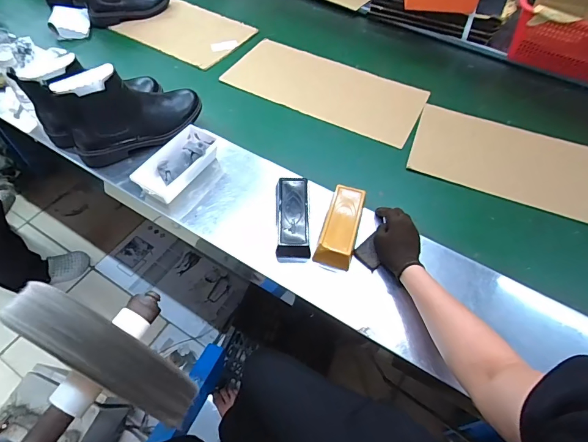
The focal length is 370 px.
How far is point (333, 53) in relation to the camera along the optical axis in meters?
1.046

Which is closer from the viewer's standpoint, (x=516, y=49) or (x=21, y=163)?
(x=516, y=49)

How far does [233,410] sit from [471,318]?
0.648 meters

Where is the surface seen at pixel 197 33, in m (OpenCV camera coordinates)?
(-0.288, -0.558, 1.091)

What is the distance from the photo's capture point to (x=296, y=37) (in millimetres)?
1113

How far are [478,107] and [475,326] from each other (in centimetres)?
66.2

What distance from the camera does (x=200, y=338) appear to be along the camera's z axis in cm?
128.2

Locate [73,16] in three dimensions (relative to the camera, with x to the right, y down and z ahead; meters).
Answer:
(-0.648, -0.598, 1.075)

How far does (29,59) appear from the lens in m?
0.899

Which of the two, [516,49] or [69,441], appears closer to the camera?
[69,441]

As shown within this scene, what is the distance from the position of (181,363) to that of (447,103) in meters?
1.157

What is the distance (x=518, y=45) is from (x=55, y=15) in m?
1.280

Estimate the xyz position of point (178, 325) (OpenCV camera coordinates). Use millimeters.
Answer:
(-409, 370, 1300)

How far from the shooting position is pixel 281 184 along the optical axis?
688 millimetres

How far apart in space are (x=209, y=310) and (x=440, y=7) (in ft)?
3.951

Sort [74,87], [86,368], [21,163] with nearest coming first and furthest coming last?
[86,368]
[74,87]
[21,163]

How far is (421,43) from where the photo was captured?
41.48 inches

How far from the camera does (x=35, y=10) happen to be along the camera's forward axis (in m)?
1.185

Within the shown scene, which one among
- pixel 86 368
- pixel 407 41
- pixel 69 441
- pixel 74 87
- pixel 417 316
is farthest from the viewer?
pixel 407 41

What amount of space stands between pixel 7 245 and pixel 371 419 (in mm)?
1171

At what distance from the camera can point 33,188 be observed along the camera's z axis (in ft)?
5.264

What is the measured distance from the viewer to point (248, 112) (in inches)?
37.64

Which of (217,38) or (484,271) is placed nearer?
(484,271)
